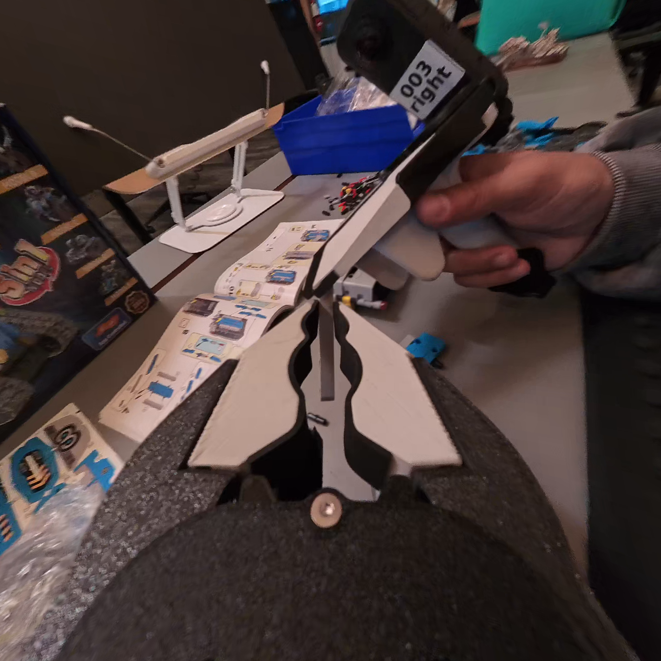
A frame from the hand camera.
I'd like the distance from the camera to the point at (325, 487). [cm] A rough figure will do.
19 centimeters.
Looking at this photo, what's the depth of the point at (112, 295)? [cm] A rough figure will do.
34 centimeters.
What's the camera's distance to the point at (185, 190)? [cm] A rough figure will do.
258 centimeters.
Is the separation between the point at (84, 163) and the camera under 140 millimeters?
No.
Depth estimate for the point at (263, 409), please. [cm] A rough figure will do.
8 centimeters.
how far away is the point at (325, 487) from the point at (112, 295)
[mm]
338 millimeters.
